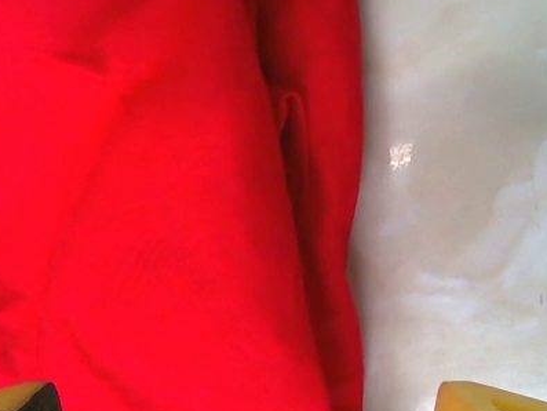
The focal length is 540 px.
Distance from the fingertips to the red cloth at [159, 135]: 8 cm.
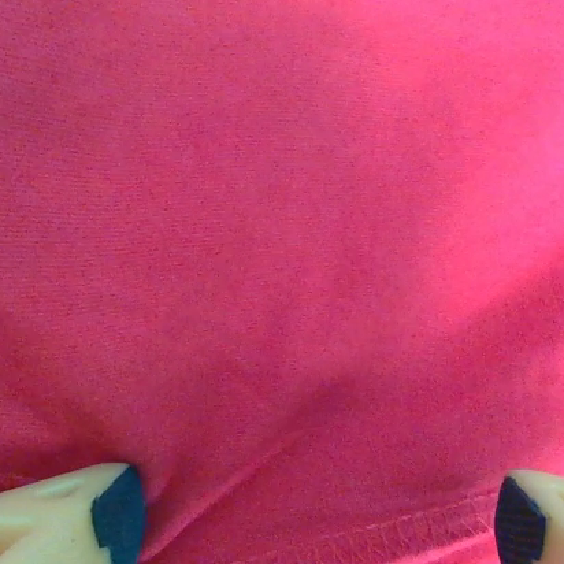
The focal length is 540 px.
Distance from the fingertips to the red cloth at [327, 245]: 4 cm.
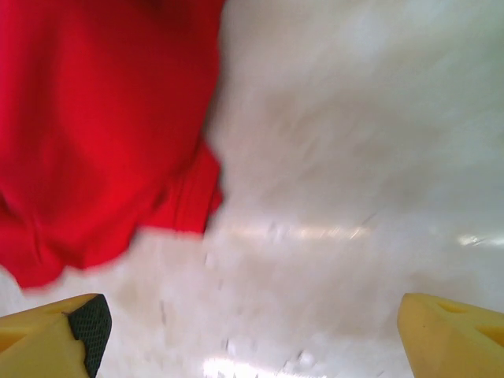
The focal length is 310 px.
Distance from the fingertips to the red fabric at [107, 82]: 14 cm.
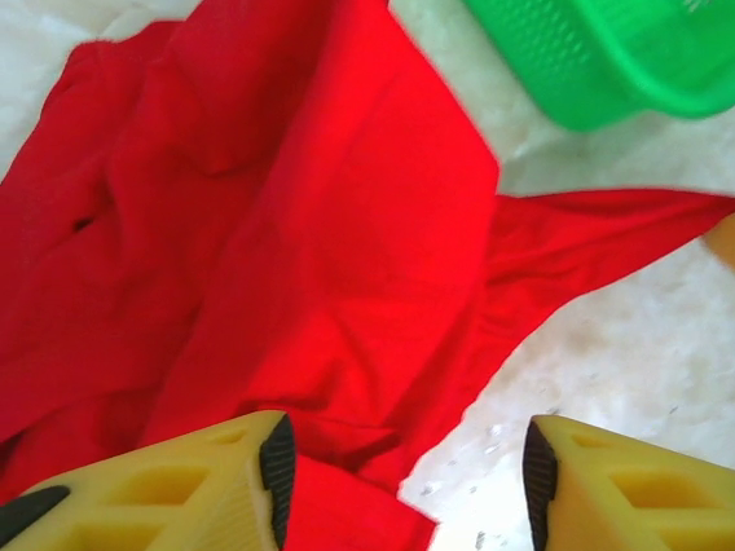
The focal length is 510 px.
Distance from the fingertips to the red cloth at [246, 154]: 17 cm.
